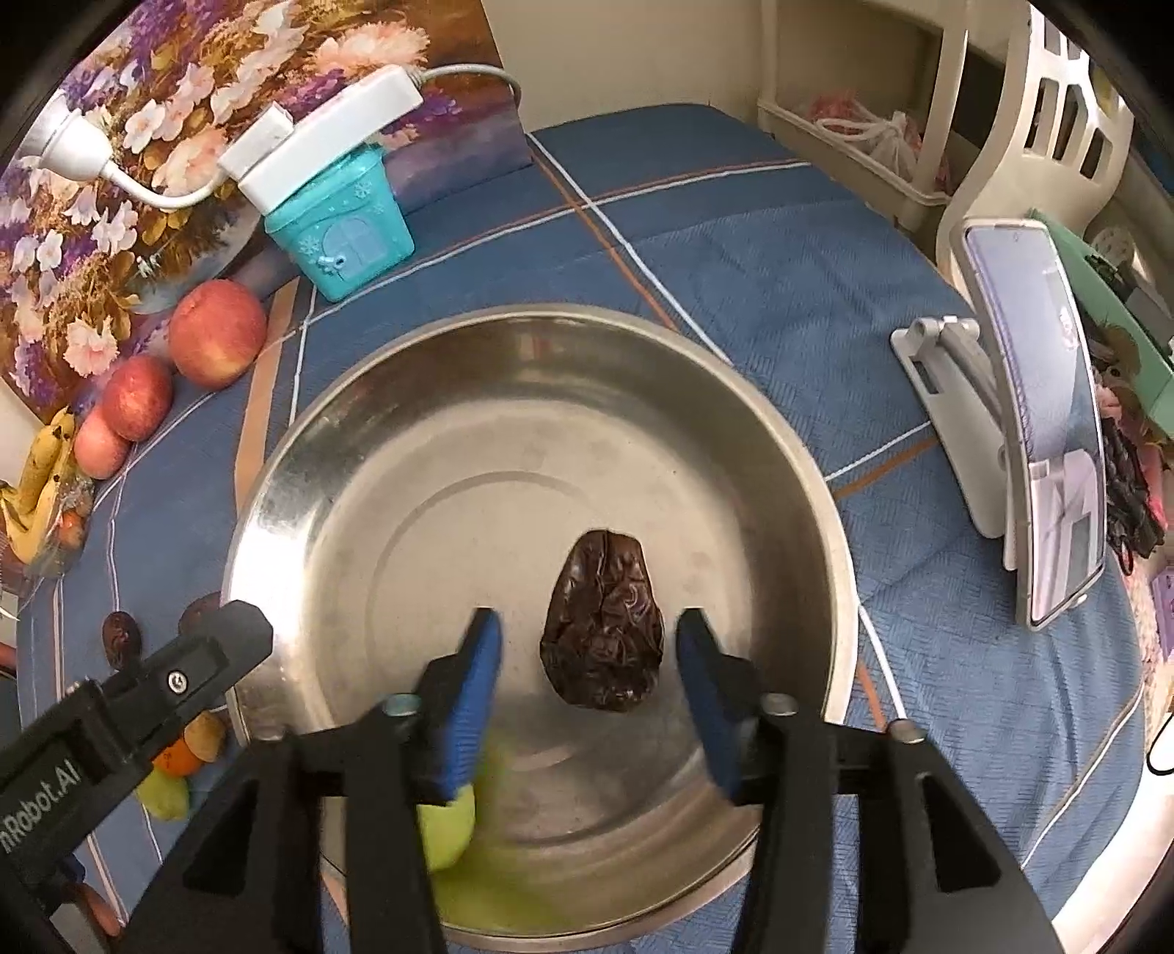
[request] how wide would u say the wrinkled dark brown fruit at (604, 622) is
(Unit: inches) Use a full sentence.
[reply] A gripper closing on the wrinkled dark brown fruit at (604, 622) needs an opening of about 1.3in.
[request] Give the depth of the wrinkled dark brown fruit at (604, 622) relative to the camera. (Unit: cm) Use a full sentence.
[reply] The z-distance from the camera to the wrinkled dark brown fruit at (604, 622) is 11.0cm.
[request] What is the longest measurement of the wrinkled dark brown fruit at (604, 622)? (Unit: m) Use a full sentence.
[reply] The longest visible dimension of the wrinkled dark brown fruit at (604, 622) is 0.052m.
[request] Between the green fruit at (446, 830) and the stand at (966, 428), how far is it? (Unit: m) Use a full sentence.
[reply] The vector from the stand at (966, 428) to the green fruit at (446, 830) has a length of 0.251m.
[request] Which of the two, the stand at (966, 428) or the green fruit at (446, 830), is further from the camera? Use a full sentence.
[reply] Of the stand at (966, 428) and the green fruit at (446, 830), the one farther from the camera is the stand.
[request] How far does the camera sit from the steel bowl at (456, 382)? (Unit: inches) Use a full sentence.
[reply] The distance from the camera to the steel bowl at (456, 382) is 7.1in.
